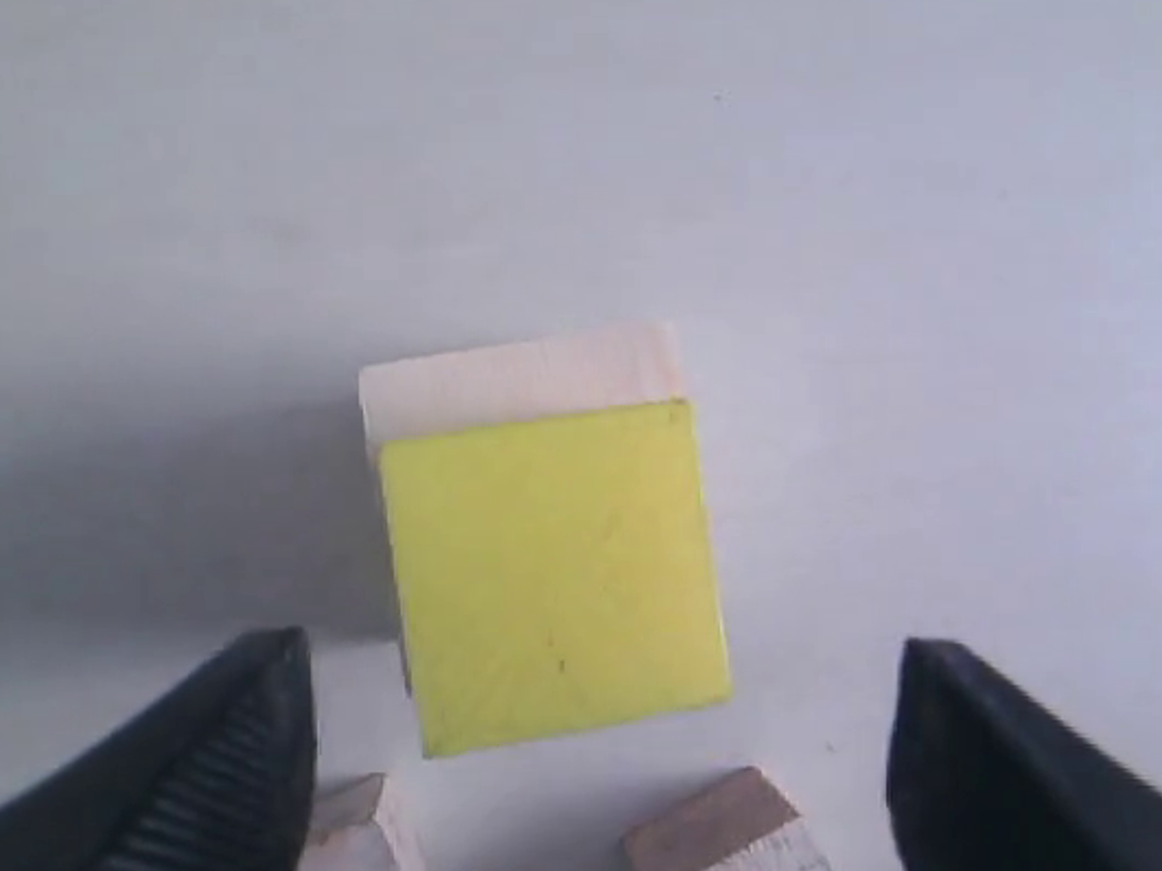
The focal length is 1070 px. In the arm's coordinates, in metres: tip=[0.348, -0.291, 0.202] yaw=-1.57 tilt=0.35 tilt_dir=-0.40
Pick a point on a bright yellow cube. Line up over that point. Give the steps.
Bright yellow cube: pixel (552, 539)
Where the gripper would land: (549, 578)
Offset right in the picture ~ 0.000 m
Offset up in the picture ~ 0.007 m
Picture right, in the arm's axes = (cos(yaw), sin(yaw)) = (cos(-1.57), sin(-1.57)) = (0.001, -1.000)
Picture up, in the arm's axes = (-sin(yaw), cos(yaw)) = (1.000, 0.001)
Move = offset right * picture right + offset up * picture up = 0.000 * (0.001, -1.000) + 0.007 * (1.000, 0.001) = (0.007, 0.000) m
Target = tip + move = (0.348, -0.291) + (0.007, 0.000) = (0.355, -0.291) m
Length of the move = sqrt(0.007**2 + 0.000**2) = 0.007 m
Lined up already (within 0.02 m)? 0.007 < 0.02, so yes
